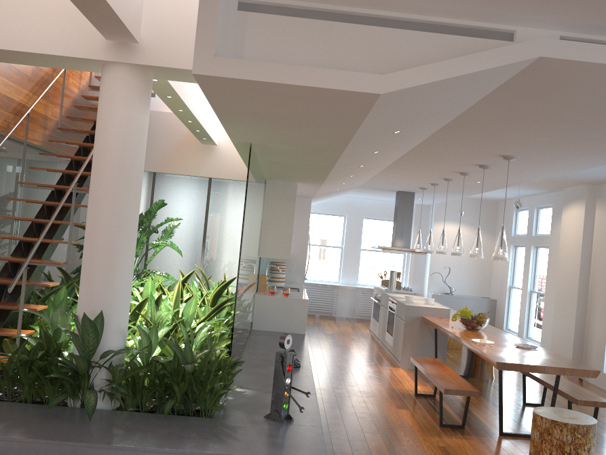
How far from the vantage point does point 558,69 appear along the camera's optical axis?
2.98 metres

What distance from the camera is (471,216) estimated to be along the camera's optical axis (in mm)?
12252

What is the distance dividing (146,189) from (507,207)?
709 cm

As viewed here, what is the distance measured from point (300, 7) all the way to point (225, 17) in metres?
0.37

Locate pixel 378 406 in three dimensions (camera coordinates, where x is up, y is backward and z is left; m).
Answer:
(-1.75, -5.88, -0.74)

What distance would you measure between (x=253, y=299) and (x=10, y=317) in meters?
3.18

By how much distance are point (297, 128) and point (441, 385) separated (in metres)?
2.80

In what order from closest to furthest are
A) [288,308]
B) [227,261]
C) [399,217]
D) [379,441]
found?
[379,441]
[288,308]
[227,261]
[399,217]

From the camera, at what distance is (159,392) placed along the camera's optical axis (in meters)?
3.89

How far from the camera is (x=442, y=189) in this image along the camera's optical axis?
927 cm

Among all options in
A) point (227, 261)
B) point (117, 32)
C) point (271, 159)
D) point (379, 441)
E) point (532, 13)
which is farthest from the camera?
point (227, 261)

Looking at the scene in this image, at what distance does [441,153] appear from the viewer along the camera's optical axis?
5849 millimetres

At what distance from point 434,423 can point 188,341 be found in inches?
96.3

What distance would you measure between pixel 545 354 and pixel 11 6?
5.13m

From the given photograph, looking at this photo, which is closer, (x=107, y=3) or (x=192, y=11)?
(x=107, y=3)

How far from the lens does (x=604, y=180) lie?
25.6ft

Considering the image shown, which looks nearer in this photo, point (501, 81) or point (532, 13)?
point (532, 13)

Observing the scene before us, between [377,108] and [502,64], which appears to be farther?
[377,108]

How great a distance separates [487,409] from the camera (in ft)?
20.1

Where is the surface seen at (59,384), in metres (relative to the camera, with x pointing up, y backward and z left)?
(-0.98, -3.80, 1.52)

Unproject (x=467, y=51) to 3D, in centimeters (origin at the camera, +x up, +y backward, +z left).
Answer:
(86, -294, -81)

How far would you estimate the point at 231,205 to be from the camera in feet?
27.1

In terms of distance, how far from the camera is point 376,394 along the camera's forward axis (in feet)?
20.8
